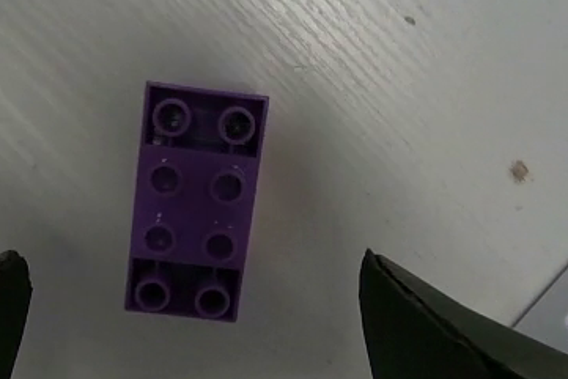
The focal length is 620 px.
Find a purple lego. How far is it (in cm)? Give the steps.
Position in the image: (199, 158)
Edge pixels: (179, 313), (207, 90)
Apparent size = √((207 - 179)² + (313 - 90)²) = 225 px
Actual size ≈ 6.1 cm
Distance = focal length × actual size / apparent size = 620 × 6.1 / 225 = 16.8 cm
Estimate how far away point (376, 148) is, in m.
0.178
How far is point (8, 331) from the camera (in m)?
0.134
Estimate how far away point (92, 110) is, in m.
0.174
